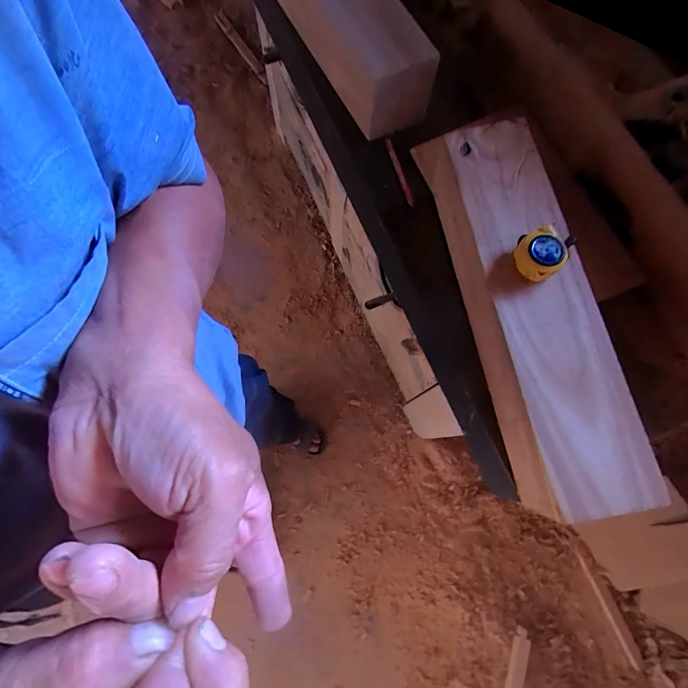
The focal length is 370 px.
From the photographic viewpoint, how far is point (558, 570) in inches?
46.91

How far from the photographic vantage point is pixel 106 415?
6.28 inches

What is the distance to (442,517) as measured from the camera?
1.227 m

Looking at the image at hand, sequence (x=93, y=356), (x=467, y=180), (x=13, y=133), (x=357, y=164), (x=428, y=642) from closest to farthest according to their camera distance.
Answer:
(x=13, y=133)
(x=93, y=356)
(x=467, y=180)
(x=357, y=164)
(x=428, y=642)

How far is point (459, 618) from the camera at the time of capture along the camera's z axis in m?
1.145

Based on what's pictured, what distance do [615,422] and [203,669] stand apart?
45.8 cm

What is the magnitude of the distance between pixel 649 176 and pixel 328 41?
574mm

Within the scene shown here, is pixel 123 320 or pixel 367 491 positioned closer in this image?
pixel 123 320

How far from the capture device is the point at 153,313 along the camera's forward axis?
0.199 metres

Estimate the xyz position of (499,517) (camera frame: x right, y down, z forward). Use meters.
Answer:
(0.524, 0.585, 1.247)

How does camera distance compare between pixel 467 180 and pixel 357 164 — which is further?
pixel 357 164

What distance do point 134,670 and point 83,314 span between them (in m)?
0.161

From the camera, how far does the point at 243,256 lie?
1.522 meters

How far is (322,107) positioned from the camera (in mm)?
718

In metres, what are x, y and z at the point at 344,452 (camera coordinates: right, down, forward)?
(0.003, 0.380, 1.294)

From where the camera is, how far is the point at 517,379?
458 mm

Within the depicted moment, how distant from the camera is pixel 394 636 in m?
1.135

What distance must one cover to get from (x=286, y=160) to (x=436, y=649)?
1.936m

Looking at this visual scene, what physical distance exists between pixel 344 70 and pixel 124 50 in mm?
539

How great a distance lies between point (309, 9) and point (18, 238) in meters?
0.710

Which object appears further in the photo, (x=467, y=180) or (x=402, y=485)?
(x=402, y=485)

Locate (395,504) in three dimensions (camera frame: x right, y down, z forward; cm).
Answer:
(17.3, 54.0, 124.1)

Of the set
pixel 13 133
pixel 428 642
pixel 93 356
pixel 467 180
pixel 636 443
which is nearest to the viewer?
pixel 13 133
